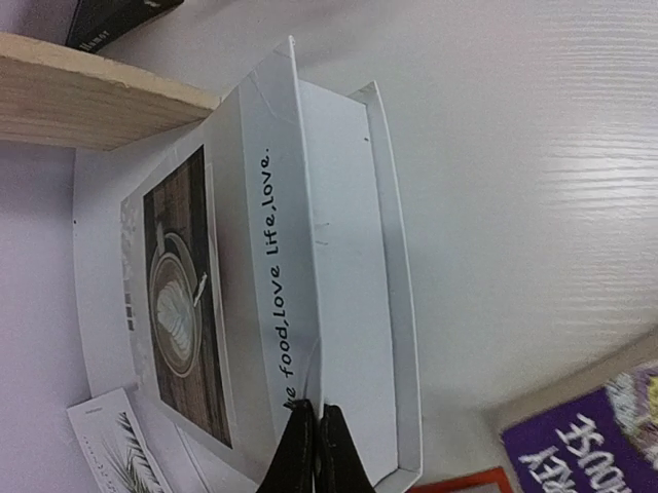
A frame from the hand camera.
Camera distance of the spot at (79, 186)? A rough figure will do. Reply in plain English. In this image, the depth of the spot at (79, 186) is roughly 39cm.
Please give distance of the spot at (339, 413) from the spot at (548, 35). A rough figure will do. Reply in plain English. The spot at (339, 413) and the spot at (548, 35) sit about 19cm from each other.
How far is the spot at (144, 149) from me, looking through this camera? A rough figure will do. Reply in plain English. Looking through the camera, the spot at (144, 149) is about 30cm away.
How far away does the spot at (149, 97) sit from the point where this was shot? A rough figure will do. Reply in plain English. Measured from the camera, the spot at (149, 97) is 20cm away.
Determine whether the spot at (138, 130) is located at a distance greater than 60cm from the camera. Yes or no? no
